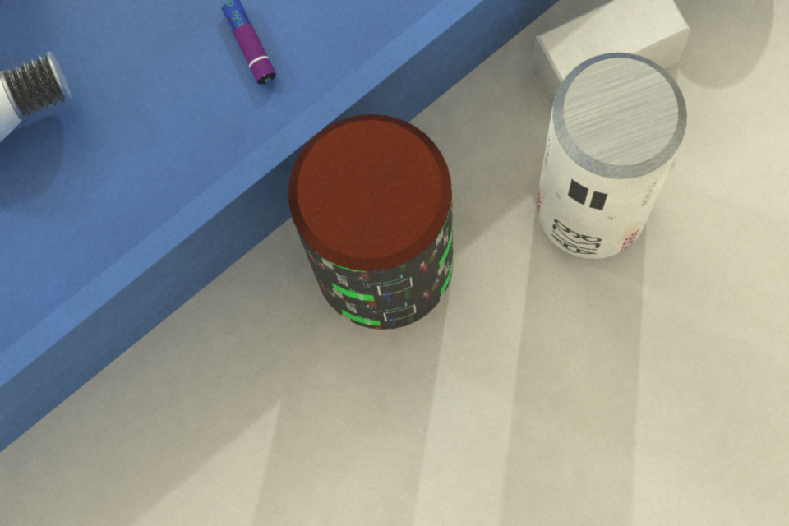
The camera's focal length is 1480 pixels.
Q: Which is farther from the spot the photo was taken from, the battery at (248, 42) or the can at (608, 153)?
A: The battery.
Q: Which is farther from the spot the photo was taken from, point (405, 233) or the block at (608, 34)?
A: The block at (608, 34).
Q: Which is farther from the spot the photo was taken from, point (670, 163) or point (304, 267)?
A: Point (304, 267).
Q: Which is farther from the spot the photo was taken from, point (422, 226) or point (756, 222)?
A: Point (756, 222).
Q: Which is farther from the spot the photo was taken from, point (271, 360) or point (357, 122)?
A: Point (271, 360).
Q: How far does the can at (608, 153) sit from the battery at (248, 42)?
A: ~22.5 cm.
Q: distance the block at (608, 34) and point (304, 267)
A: ~18.1 cm.
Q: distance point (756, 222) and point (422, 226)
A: ~20.2 cm.
